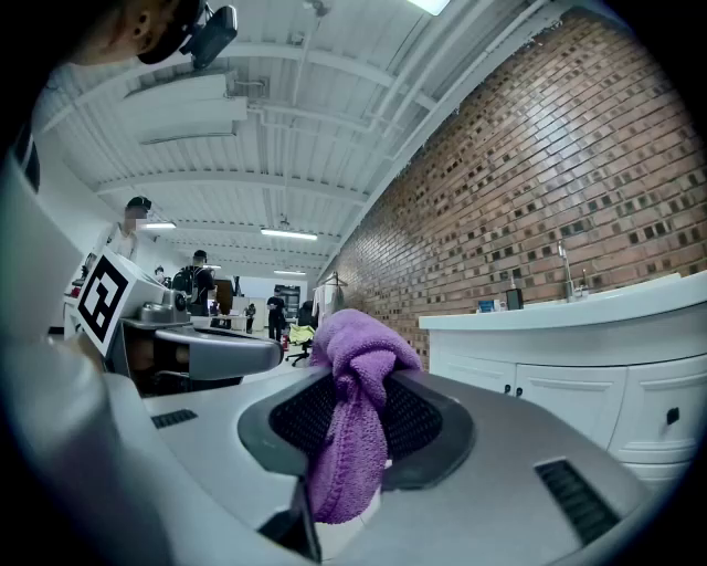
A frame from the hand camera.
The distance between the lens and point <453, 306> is 1.02 meters.
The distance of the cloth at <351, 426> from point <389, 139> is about 2.30 meters.
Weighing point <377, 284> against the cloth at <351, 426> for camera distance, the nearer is the cloth at <351, 426>.
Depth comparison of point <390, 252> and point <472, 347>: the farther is point <390, 252>.
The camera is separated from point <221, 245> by 3.93 meters.
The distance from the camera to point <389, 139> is 1.53 meters.
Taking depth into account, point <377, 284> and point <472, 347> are 1.62 meters apart.
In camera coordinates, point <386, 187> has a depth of 2.00 meters.
